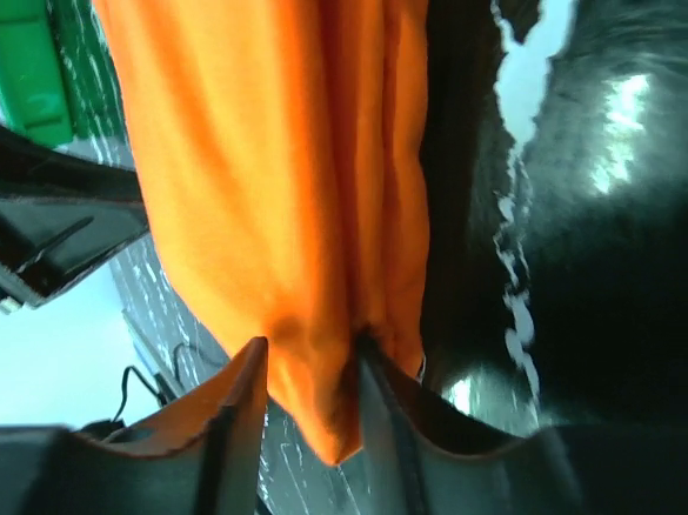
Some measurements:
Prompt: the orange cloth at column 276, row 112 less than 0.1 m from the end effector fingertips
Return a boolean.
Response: True

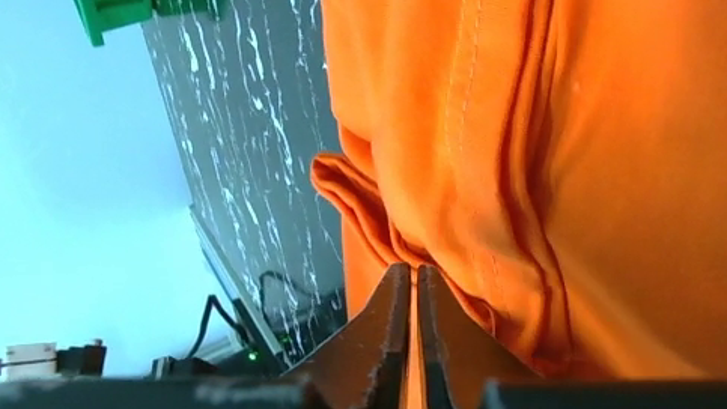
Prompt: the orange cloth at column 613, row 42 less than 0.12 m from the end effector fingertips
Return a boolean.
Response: True

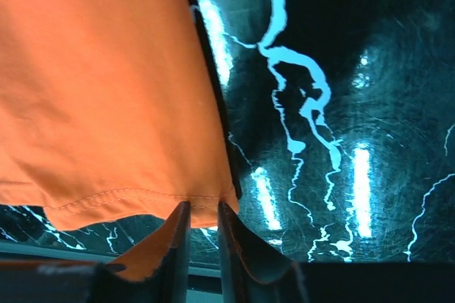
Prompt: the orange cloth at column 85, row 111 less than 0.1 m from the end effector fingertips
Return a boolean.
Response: True

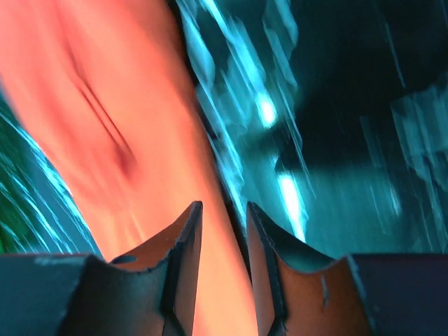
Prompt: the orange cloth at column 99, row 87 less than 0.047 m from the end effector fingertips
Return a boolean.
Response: False

